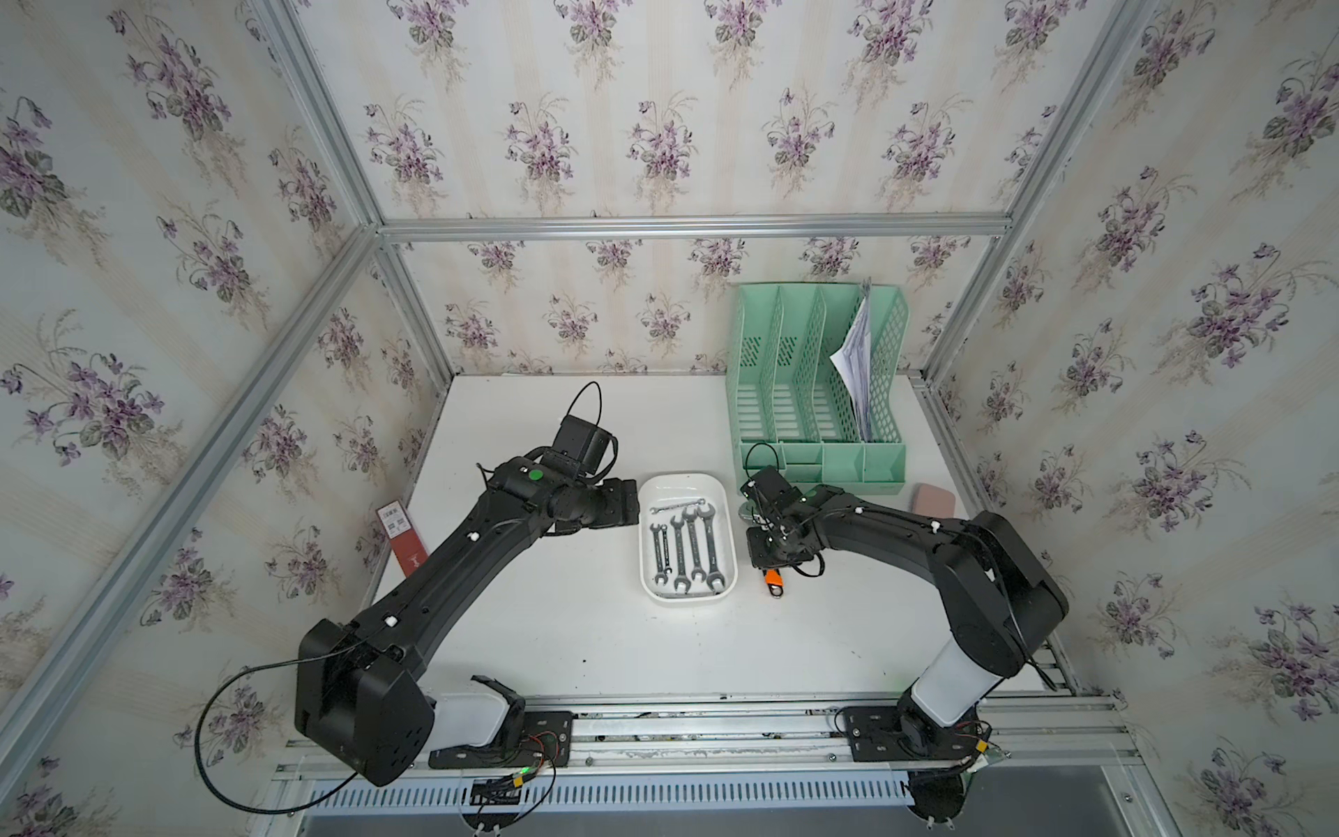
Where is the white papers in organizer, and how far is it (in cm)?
(853, 353), 88.5 cm
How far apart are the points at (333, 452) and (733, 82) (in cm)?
90.9
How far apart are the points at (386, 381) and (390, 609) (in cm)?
72.8
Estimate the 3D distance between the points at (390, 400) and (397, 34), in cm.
63.4
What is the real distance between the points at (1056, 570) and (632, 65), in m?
1.121
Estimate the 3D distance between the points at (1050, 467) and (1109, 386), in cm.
18.0
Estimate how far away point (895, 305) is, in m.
1.035
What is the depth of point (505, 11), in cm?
74.1
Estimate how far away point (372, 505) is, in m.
0.975
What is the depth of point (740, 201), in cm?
96.4
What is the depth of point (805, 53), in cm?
79.1
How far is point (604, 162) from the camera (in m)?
0.907
